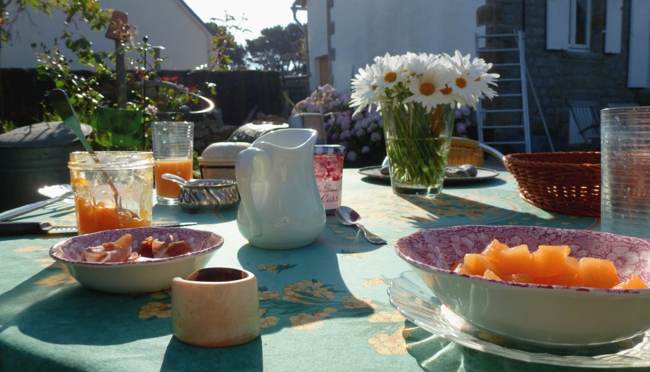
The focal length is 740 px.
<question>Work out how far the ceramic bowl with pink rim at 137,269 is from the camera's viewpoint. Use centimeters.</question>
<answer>64.7 centimeters</answer>
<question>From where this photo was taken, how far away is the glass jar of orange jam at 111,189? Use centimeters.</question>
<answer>82.8 centimeters</answer>
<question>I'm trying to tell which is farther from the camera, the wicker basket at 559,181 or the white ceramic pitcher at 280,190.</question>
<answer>the wicker basket</answer>
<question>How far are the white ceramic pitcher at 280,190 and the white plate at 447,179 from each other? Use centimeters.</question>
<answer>55.4 centimeters</answer>
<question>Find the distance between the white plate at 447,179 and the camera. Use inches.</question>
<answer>51.4 inches</answer>
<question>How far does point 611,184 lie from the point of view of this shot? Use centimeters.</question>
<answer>76.7 centimeters</answer>
